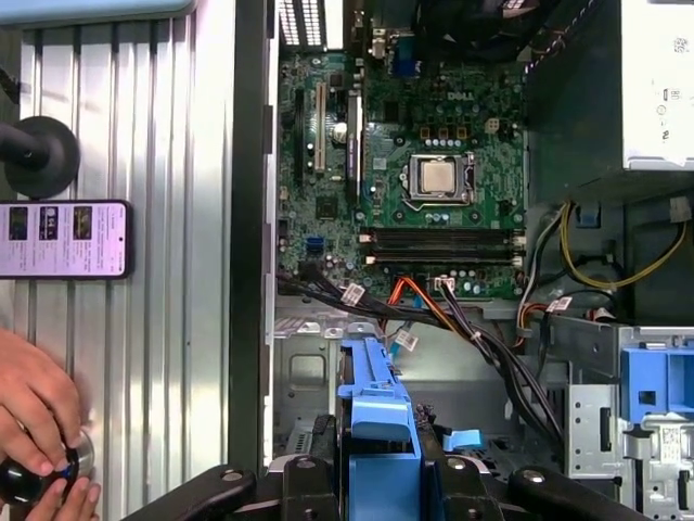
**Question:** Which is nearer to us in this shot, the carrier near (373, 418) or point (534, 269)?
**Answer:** The carrier near (373, 418)

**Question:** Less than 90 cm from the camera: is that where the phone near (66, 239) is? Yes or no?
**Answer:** Yes

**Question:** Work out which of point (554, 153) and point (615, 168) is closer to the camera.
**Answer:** Point (615, 168)

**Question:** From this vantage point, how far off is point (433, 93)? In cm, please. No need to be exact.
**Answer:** Approximately 43 cm

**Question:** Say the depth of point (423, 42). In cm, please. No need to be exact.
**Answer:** Approximately 36 cm

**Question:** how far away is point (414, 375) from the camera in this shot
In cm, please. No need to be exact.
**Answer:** Approximately 44 cm

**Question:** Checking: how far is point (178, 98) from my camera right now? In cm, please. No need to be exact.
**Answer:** Approximately 44 cm

